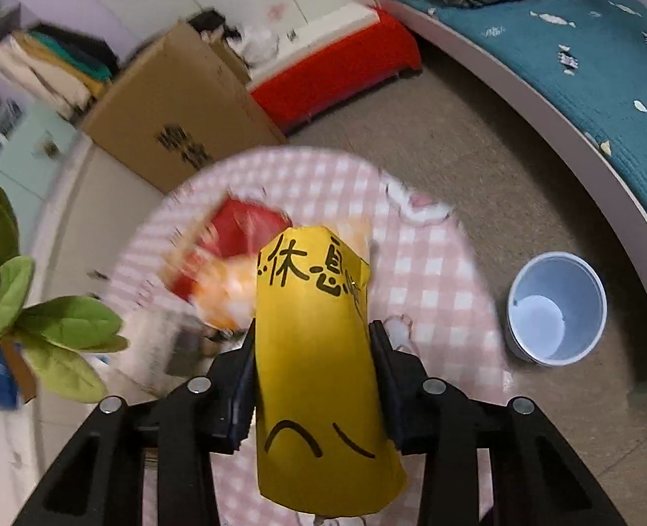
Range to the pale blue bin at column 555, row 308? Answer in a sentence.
In camera coordinates, the pale blue bin at column 555, row 308 has a depth of 68.8 cm.
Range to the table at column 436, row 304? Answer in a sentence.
In camera coordinates, the table at column 436, row 304 has a depth of 20.7 cm.
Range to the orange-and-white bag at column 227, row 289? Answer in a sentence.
In camera coordinates, the orange-and-white bag at column 227, row 289 has a depth of 19.8 cm.
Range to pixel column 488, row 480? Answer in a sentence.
In camera coordinates, pixel column 488, row 480 has a depth of 14.4 cm.
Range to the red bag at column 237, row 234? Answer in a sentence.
In camera coordinates, the red bag at column 237, row 234 has a depth of 27.1 cm.
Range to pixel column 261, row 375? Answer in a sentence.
In camera coordinates, pixel column 261, row 375 has a depth of 8.9 cm.
